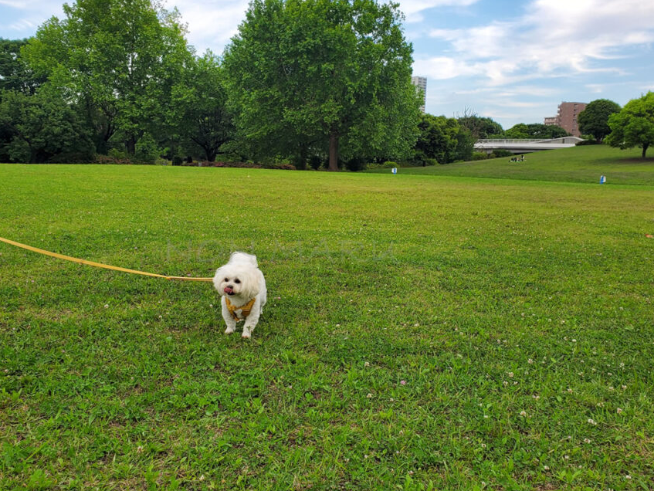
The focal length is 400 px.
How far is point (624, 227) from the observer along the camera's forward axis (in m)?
12.0

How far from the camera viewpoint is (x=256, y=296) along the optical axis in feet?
14.6

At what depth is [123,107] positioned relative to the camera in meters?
41.6

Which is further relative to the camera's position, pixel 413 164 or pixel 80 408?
pixel 413 164

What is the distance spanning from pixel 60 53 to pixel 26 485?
5564cm

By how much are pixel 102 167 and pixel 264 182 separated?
1407 cm

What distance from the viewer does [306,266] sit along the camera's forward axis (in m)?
7.16

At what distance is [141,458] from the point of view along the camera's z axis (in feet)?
9.16

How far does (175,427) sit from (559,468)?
2.81 meters

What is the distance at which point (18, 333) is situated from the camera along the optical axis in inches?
169

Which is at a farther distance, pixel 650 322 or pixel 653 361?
pixel 650 322

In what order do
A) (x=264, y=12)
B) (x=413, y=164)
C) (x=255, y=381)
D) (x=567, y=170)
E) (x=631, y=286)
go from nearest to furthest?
(x=255, y=381)
(x=631, y=286)
(x=264, y=12)
(x=567, y=170)
(x=413, y=164)

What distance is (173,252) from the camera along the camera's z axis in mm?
7727

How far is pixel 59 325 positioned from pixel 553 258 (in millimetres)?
8637

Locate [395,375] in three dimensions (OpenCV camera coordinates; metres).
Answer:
(0.66, 1.25, 3.86)

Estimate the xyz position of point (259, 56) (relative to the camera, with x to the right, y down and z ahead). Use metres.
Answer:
(-6.12, -16.97, 35.42)

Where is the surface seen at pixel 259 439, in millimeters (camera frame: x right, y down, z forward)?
(-504, 1450, 2986)

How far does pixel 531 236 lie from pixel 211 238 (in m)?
8.06

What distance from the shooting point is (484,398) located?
353 cm

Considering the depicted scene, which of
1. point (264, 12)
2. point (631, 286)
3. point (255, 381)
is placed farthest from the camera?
point (264, 12)

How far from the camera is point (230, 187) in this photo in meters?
18.9

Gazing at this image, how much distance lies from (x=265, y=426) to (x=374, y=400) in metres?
0.98

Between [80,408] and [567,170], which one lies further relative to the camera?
[567,170]
